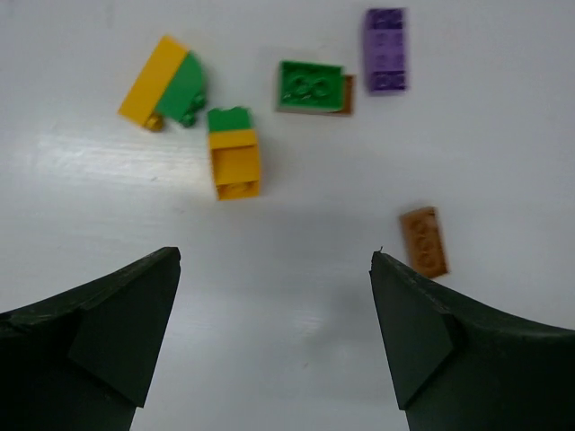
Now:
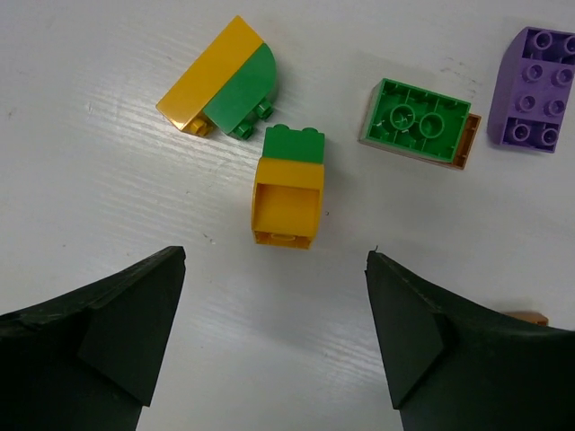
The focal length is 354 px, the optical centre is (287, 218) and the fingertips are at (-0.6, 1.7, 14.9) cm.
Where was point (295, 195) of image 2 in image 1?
[240, 153]
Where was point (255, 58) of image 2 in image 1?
[185, 63]
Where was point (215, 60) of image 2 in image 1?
[156, 71]
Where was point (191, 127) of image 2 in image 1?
[149, 123]
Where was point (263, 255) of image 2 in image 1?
[223, 211]
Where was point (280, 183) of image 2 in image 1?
[227, 146]
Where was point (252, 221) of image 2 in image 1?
[213, 179]
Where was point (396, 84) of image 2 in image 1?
[291, 62]
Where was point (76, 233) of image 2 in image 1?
[68, 232]
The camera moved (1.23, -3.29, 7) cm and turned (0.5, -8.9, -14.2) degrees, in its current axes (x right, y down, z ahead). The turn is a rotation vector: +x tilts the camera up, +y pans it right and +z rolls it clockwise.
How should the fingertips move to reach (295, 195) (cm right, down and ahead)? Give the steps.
In image 1: (240, 153)
Lens distortion: small
Corrected for the turn = (240, 153) rotated by (-0.5, 8.9, 14.2) degrees = (312, 154)
Shift in y = 154 - 195 = -41 px
Pixels from centre = 154 - 218 = -64 px
Depth = (focal length * move down - pixels from centre * move ahead) / shift = (354 * (-3.29) - (-64) * 7) / (-41) = (-1164.66 - (-448)) / (-41) = -716.66 / (-41) = 17.5 cm
Right of the camera = (x - centre x) * depth / focal length = (295 - 287) * 17.5 / 354 = 0.4 cm
Down from the camera = (y - centre y) * depth / focal length = (195 - 218) * 17.5 / 354 = -1.1 cm
From the fingertips = (right, down, depth) - fingertips = (0.4, -1.1, 17.5) - (-0.6, 1.7, 14.9) = (1.0, -2.8, 2.6) cm
If I closed now, would that point be between the fingertips? no
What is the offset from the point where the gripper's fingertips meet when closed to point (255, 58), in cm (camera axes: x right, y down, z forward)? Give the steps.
In image 1: (185, 63)
Lens distortion: small
Corrected for the turn = (185, 63) rotated by (-0.5, 8.9, 14.2) degrees = (281, 57)
Shift in x = 281 - 255 = 26 px
Pixels from centre = 281 - 287 = -6 px
Depth = (focal length * move right - pixels from centre * move ahead) / shift = (354 * 1.23 - (-6) * 7) / 26 = (435.42 - (-42)) / 26 = 477.42 / 26 = 18.4 cm
Right of the camera = (x - centre x) * depth / focal length = (255 - 287) * 18.4 / 354 = -1.7 cm
Down from the camera = (y - centre y) * depth / focal length = (58 - 218) * 18.4 / 354 = -8.3 cm
From the fingertips = (right, down, depth) - fingertips = (-1.7, -8.3, 18.4) - (-0.6, 1.7, 14.9) = (-1.1, -10.0, 3.5) cm
If I closed now, would that point be between the fingertips? no
